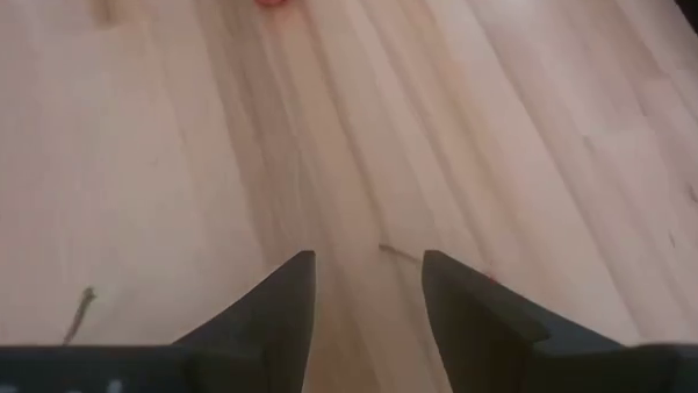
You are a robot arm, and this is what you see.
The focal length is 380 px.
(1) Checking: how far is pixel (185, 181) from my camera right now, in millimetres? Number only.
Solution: 151
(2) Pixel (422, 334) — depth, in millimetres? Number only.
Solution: 150
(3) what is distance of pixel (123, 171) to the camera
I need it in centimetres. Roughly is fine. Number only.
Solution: 15
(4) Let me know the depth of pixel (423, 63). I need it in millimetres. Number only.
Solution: 188
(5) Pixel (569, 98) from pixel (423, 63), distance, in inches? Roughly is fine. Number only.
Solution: 3
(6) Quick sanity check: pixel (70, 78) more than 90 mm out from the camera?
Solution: Yes.
